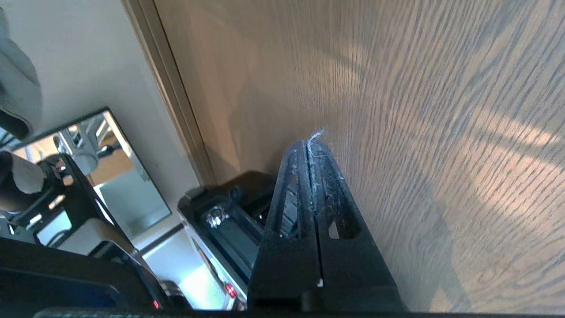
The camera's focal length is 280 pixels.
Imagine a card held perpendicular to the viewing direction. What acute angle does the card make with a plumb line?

26 deg

